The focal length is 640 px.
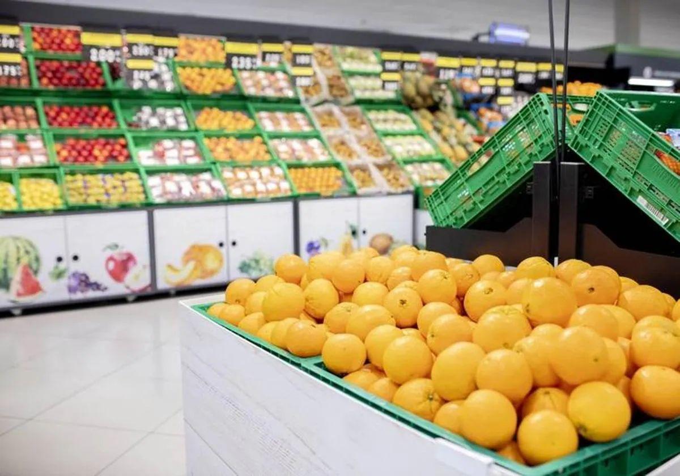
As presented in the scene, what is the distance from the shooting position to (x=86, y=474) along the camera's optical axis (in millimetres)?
2990

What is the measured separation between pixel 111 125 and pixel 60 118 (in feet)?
1.67

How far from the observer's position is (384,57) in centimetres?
805

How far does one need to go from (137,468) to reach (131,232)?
3.53 m

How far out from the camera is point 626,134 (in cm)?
220

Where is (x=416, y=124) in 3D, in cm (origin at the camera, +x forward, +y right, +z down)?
(909, 109, -160)

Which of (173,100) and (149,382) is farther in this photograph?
(173,100)

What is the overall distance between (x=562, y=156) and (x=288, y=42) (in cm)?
673

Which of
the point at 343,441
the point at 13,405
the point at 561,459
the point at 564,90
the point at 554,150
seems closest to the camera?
the point at 561,459

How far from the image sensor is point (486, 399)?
129cm

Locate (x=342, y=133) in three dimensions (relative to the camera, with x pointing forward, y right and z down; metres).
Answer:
(8.37, 0.03, -1.36)

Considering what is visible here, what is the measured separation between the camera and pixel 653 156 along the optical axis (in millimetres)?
2092

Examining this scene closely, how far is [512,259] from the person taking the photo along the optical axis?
264 cm

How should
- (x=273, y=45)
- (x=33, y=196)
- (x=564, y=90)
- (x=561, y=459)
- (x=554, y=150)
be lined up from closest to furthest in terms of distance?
(x=561, y=459) < (x=564, y=90) < (x=554, y=150) < (x=33, y=196) < (x=273, y=45)

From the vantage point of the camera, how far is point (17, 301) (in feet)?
18.7

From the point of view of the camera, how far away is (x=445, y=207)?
299 centimetres

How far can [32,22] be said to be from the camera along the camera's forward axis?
6289mm

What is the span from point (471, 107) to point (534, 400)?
9060mm

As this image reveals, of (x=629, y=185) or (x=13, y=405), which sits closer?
(x=629, y=185)

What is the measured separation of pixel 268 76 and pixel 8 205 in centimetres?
366

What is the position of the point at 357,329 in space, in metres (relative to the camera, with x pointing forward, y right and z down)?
(1.83, 0.05, 0.26)

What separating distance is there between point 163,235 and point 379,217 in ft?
8.33
